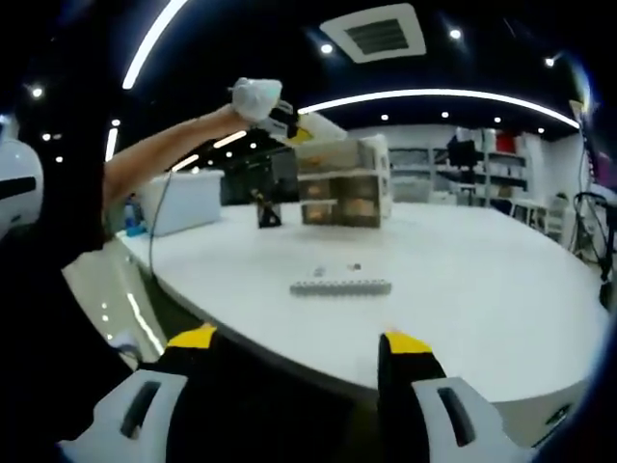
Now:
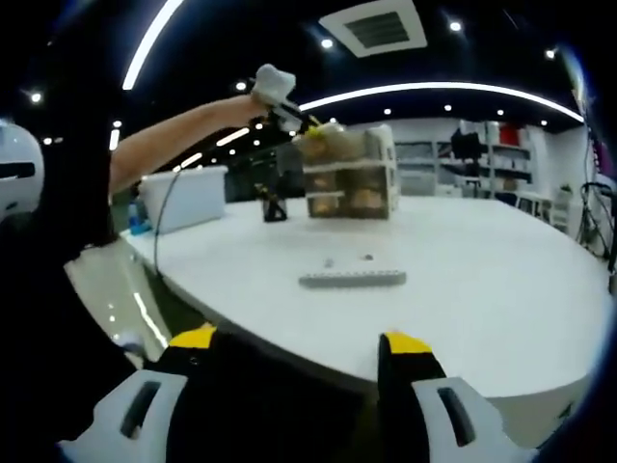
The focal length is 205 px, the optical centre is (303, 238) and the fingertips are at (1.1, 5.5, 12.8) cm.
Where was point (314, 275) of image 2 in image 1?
[304, 283]
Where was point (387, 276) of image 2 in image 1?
[373, 285]
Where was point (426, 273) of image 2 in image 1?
[419, 280]
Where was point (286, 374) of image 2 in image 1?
[283, 379]
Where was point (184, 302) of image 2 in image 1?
[179, 305]
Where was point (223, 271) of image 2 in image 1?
[218, 277]
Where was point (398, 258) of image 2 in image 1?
[390, 266]
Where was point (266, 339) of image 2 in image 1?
[265, 346]
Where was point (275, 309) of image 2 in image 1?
[268, 315]
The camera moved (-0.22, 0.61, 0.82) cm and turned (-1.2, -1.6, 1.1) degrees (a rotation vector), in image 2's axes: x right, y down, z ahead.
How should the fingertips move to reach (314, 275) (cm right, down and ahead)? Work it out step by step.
Match in image 1: (304, 283)
Lens distortion: small
With the camera's turn undone = (304, 283) rotated by (1.2, 1.6, -1.1) degrees = (311, 278)
Parallax in x = 311 - 314 = -3 px, too small to triangulate
Depth by eye ≈ 21.3 cm
Right of the camera = (x - centre x) × depth / focal length = (314 - 303) × 21.3 / 205 = 1.1 cm
Down from the camera = (y - centre y) × depth / focal length = (275 - 238) × 21.3 / 205 = 3.8 cm
From the fingertips = (right, down, depth) - fingertips = (1.1, 3.8, 21.3) - (1.1, 5.5, 12.8) = (0.0, -1.7, 8.5) cm
If I closed now, would that point be between the fingertips? no
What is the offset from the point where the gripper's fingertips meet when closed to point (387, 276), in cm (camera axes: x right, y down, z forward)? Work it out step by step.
Match in image 1: (373, 285)
Lens distortion: small
With the camera's turn undone = (373, 285) rotated by (1.2, 1.6, -1.1) degrees = (380, 280)
Parallax in x = 380 - 387 = -7 px, too small to triangulate
Depth by eye ≈ 19.1 cm
Right of the camera ≈ 8.4 cm
Down from the camera ≈ 3.8 cm
From the fingertips = (right, down, depth) - fingertips = (8.4, 3.8, 19.1) - (1.1, 5.5, 12.8) = (7.3, -1.7, 6.3) cm
If I closed now, would that point be between the fingertips? no
